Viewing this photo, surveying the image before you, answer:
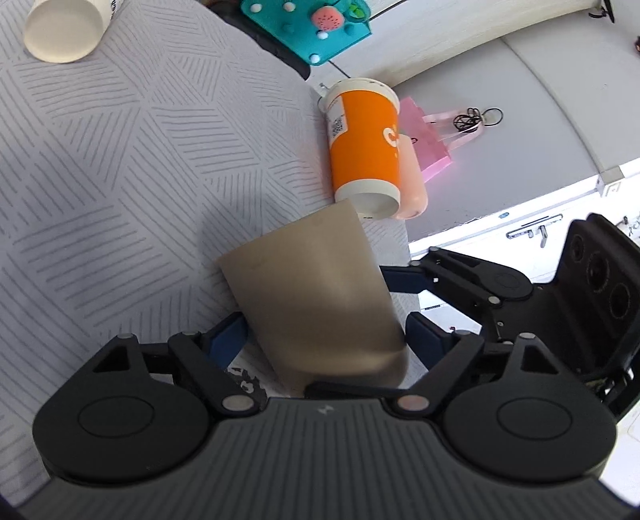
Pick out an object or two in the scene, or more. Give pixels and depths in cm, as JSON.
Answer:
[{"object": "plain brown paper cup", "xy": [315, 296], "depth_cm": 11.8}, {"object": "patterned grey tablecloth", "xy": [119, 159], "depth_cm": 11.5}]

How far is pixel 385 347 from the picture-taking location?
12.3 cm

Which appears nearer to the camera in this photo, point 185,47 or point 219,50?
point 185,47

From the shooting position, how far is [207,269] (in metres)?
0.144

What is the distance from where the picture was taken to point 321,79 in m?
0.999

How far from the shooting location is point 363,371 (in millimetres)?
120

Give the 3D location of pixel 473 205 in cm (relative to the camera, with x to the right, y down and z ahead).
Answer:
(44.1, -12.2, 80.3)

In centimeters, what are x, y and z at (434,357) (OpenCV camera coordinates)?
(4.7, 4.8, 11.5)

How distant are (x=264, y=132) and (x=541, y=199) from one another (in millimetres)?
819

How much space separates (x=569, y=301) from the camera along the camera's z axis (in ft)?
0.469

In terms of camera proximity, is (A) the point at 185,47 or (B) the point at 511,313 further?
(A) the point at 185,47

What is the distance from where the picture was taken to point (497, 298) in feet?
0.502

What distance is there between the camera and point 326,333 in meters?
0.119

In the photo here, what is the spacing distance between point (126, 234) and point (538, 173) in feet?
3.063

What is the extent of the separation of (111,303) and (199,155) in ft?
0.321

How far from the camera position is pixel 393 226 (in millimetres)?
371

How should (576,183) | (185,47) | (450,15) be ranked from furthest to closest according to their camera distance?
(450,15), (576,183), (185,47)

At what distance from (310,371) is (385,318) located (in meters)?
0.040
